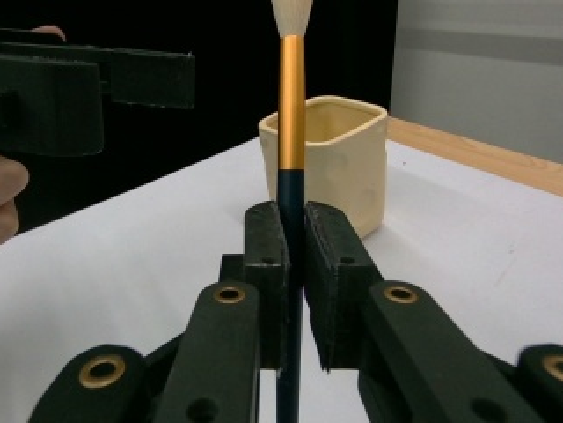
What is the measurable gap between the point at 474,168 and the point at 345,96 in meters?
1.004

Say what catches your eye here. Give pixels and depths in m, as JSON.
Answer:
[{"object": "brush", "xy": [291, 106], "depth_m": 0.090}]

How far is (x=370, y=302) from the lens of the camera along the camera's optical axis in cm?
7.1

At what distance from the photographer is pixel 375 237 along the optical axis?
0.346m

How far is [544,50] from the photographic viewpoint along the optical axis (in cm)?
119.3

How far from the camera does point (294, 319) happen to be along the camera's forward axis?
9.3 cm

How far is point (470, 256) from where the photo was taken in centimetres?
31.4

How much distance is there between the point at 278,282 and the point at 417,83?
161.4 centimetres

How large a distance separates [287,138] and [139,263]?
0.303m

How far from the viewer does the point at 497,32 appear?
1256 mm

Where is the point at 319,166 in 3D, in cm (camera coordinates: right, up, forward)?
(2.6, 3.2, 27.4)

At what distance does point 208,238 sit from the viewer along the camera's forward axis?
0.374 m

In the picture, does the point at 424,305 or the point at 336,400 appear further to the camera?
the point at 336,400

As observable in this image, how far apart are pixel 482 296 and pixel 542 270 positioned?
55 mm

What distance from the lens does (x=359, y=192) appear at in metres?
0.305

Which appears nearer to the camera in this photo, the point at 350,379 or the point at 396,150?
the point at 350,379

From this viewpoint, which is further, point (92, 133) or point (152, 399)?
point (92, 133)

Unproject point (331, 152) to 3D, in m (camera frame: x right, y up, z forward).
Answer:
(0.035, 0.041, 0.270)
